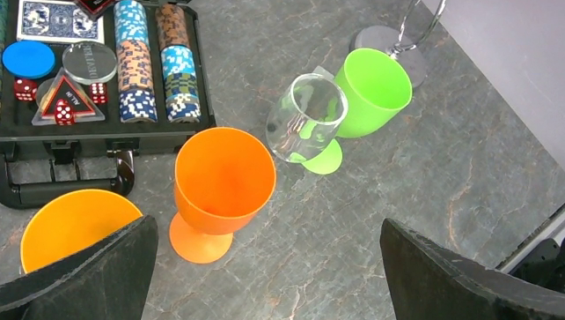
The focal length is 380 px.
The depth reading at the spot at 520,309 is 66 mm.
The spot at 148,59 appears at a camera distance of 462 mm.
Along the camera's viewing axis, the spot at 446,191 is 603 mm out.
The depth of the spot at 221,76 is 567 mm.
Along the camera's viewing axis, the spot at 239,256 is 448 mm out.
